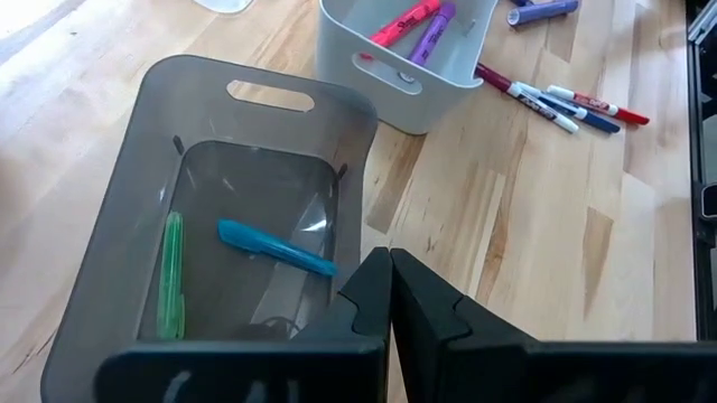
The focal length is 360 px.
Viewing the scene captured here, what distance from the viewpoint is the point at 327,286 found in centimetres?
26.9

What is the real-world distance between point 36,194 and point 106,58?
0.12 m

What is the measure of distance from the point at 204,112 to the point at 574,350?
0.27m

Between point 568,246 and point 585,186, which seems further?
point 585,186

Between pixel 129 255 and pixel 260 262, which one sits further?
pixel 260 262

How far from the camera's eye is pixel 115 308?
7.99 inches

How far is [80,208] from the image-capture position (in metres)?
0.24

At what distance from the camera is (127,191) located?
0.19m

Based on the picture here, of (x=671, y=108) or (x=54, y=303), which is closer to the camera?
(x=54, y=303)

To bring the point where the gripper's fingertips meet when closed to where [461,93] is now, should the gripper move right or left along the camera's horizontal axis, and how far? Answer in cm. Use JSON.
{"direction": "right", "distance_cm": 6.6}

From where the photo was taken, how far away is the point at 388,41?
0.36 m

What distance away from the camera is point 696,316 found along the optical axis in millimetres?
356

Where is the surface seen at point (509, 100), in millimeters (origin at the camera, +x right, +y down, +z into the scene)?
(162, -115, 396)

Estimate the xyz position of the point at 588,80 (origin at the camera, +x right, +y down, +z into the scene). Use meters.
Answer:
(0.283, -0.156, 0.447)

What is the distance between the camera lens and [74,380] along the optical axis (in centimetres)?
15.5

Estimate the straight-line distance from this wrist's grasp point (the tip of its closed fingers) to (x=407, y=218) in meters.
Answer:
0.20

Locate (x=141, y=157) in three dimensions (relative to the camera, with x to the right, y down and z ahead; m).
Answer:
(-0.125, -0.027, 0.205)

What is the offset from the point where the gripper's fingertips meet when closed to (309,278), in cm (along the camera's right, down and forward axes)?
(-4.8, 3.5, 15.8)

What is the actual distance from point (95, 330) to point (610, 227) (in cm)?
43.1

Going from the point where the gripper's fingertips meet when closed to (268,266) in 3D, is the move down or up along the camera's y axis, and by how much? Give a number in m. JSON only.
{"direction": "down", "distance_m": 0.026}

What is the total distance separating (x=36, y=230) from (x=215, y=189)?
11.2cm

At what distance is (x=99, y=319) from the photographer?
0.589 ft

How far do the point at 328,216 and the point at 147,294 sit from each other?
0.443 feet

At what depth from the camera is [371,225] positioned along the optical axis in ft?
0.98

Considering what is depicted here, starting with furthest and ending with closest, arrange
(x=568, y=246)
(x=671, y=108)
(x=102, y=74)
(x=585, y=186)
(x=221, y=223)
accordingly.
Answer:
(x=671, y=108), (x=585, y=186), (x=568, y=246), (x=102, y=74), (x=221, y=223)

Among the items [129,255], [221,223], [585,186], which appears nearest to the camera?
[129,255]

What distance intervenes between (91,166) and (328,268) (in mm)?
184
